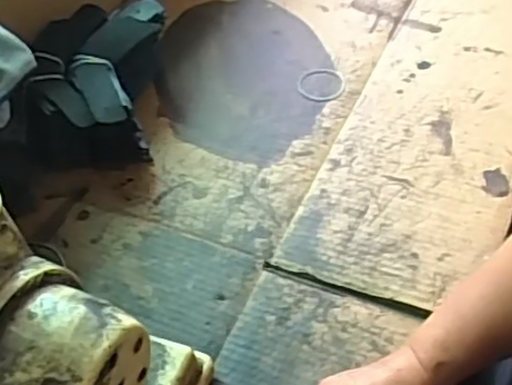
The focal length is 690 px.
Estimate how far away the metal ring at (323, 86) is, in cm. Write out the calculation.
Edge pixels: (295, 86), (345, 86)
True size ≈ 5.8 cm
Size in pixels = 345 − 295 = 50 px
Distance = focal length × true size / size in pixels = 690 × 5.8 / 50 = 80.0 cm
